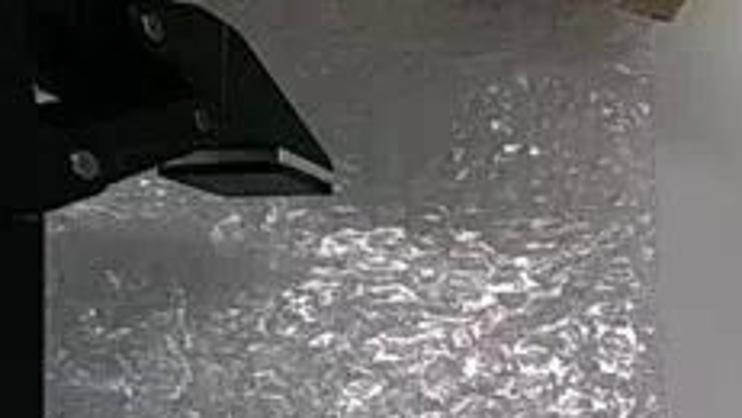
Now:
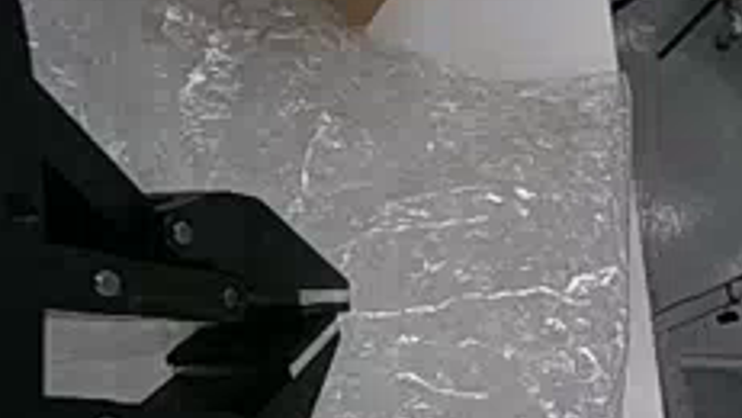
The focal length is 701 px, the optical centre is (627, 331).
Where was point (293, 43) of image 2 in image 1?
[604, 27]
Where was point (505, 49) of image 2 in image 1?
out of view
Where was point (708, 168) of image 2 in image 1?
out of view
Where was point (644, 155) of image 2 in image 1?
out of view
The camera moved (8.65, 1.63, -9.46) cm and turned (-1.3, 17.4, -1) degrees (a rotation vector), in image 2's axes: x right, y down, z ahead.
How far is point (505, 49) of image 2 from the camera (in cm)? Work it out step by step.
In image 1: out of view, so can't triangulate
Depth by eye: about 51.8 cm
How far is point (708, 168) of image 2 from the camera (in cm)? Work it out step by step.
In image 1: out of view, so can't triangulate
Depth by eye: about 260.6 cm
